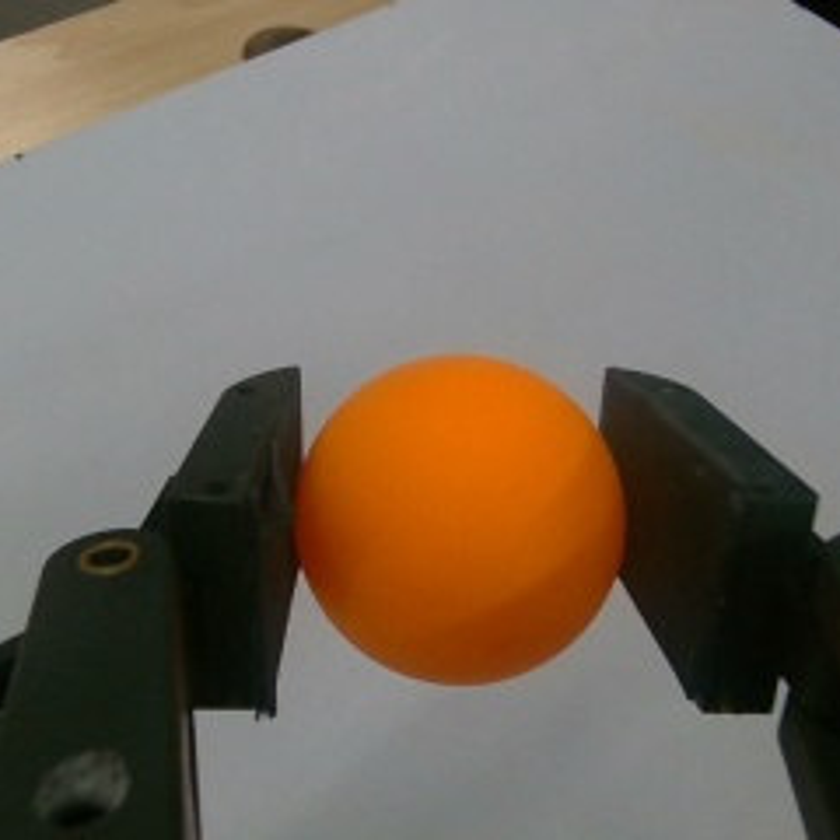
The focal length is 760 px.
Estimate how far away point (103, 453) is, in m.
0.24
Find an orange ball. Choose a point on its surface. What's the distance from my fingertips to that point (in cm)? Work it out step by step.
Where the fingertips would meet: at (442, 434), depth ≈ 11.2 cm
Orange ball: at (460, 484), depth ≈ 8.6 cm
Ahead = object depth - fingertip depth = 8.6 - 11.2 = -2.6 cm
Right of the fingertips ≈ 0.0 cm
Down from the fingertips ≈ 0.5 cm
Straight-line distance = sqrt(ahead^2 + right^2 + down^2) = sqrt((-2.6)^2 + 0.0^2 + 0.5^2) = 2.6 cm
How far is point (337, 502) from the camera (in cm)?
9.1
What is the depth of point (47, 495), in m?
0.23
